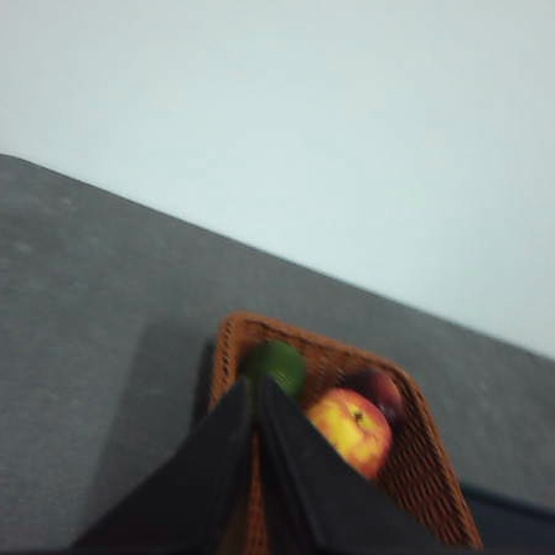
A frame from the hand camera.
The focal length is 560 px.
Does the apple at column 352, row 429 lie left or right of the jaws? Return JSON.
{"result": "right"}
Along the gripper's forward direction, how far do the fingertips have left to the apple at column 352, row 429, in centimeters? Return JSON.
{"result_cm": 22.5}
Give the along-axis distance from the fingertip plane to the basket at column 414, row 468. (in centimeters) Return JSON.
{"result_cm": 25.5}
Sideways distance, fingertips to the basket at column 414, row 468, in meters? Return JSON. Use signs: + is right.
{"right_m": 0.124}
